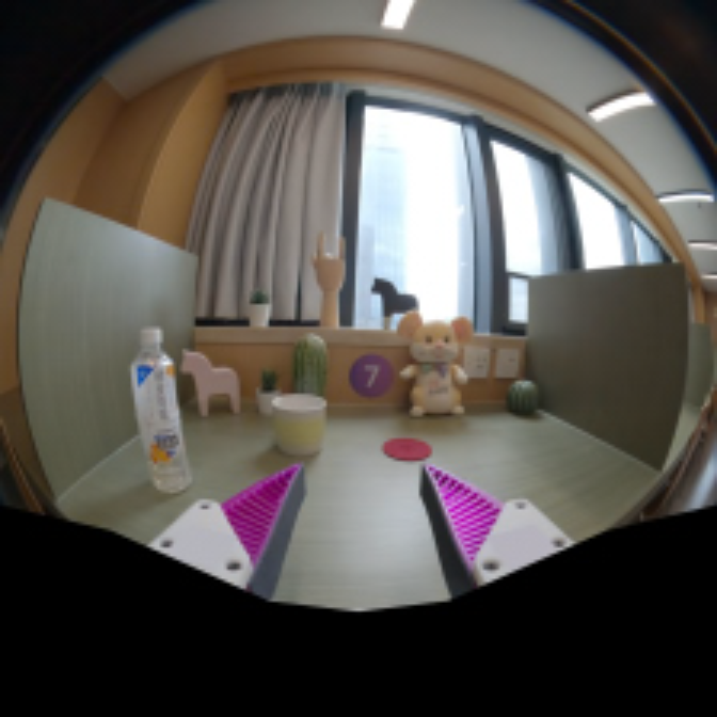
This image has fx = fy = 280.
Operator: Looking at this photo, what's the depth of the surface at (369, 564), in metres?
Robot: 0.22 metres.
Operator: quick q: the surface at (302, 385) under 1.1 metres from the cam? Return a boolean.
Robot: True
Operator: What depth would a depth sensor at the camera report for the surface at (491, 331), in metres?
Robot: 1.29 metres.
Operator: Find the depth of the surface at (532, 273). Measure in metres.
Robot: 1.40 metres.
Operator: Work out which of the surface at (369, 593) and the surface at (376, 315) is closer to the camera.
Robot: The surface at (369, 593).
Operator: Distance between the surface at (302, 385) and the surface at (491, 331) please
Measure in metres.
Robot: 1.04 metres.
